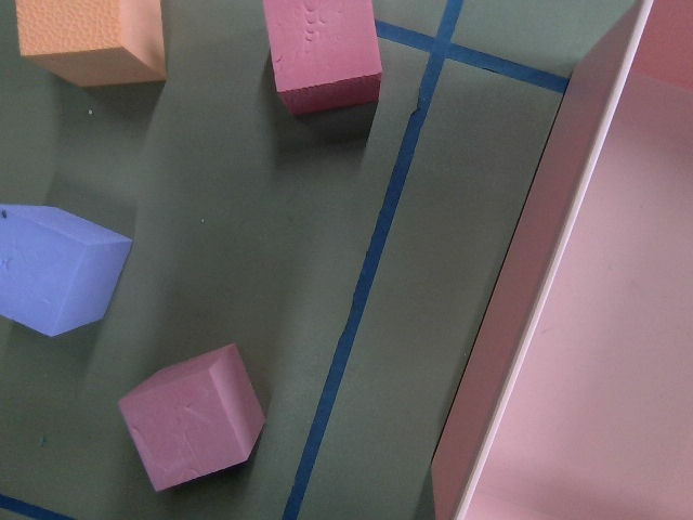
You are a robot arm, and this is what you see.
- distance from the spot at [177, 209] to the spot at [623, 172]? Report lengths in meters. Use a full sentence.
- As the crow flies, the spot at [177, 209] to the spot at [623, 172] is 0.298 m.
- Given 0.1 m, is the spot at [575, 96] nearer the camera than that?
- no
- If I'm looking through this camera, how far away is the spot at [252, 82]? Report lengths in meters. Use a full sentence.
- Along the camera's viewing axis, the spot at [252, 82] is 0.334 m out.
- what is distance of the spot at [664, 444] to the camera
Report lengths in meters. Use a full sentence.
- Relative to the camera, the spot at [664, 444] sits at a depth of 0.338 m.
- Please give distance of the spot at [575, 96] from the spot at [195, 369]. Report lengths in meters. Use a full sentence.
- The estimated distance from the spot at [195, 369] to the spot at [575, 96] is 0.277 m.
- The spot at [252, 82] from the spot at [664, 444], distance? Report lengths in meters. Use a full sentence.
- From the spot at [252, 82] to the spot at [664, 444] it is 0.369 m.
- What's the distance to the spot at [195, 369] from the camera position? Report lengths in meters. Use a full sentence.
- The distance between the lens and the spot at [195, 369] is 0.299 m.
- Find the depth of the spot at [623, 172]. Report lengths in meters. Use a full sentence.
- The spot at [623, 172] has a depth from the camera of 0.328 m.
